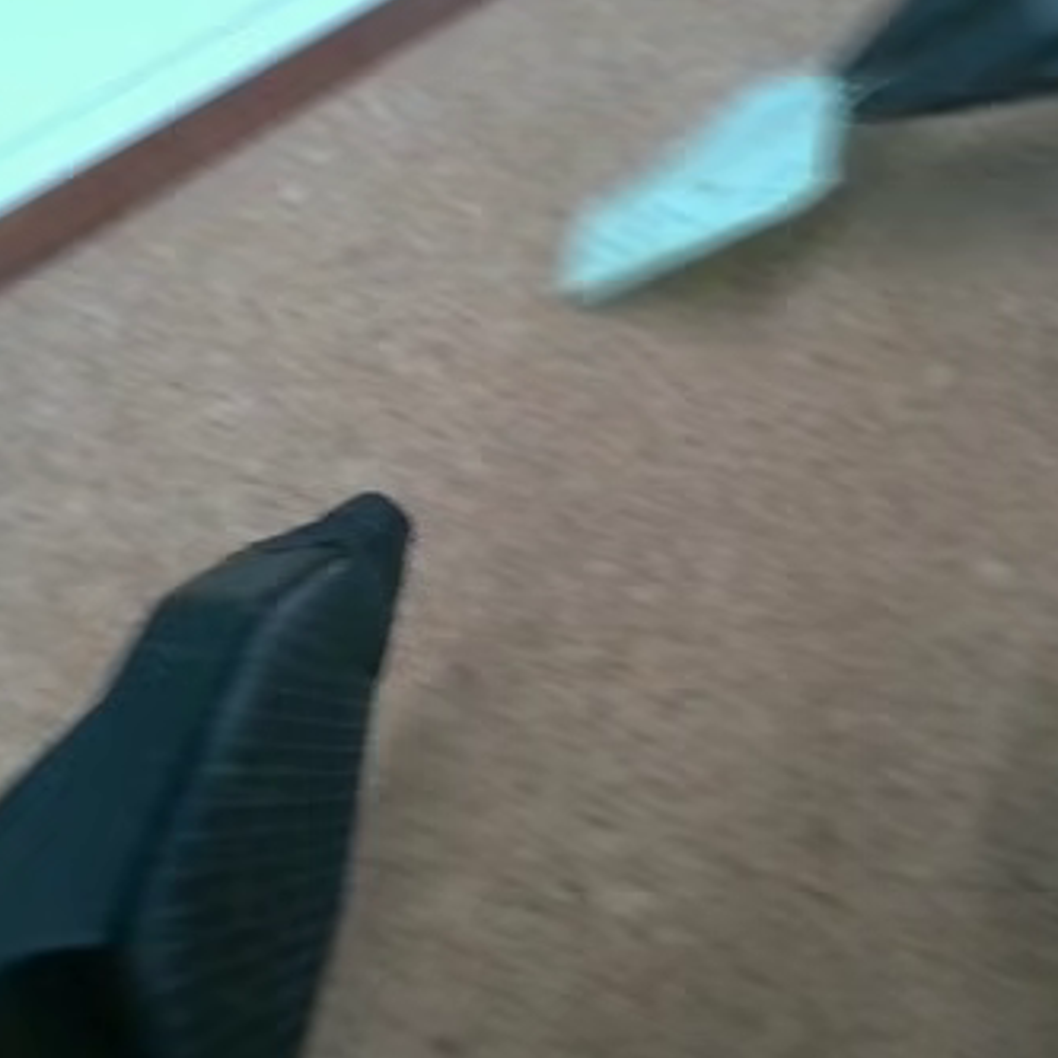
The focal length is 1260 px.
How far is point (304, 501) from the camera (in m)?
0.17
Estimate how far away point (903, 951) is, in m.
0.12
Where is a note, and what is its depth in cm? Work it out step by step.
Pixel: (705, 199)
Edge pixels: (560, 257), (848, 113)
Size in the image = √((848 − 560)² + (257 − 113)²) = 322 px
Physical size ≈ 5.3 cm
Depth = focal length × physical size / size in the image = 1260 × 5.3 / 322 = 20.7 cm
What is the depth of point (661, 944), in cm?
12.4
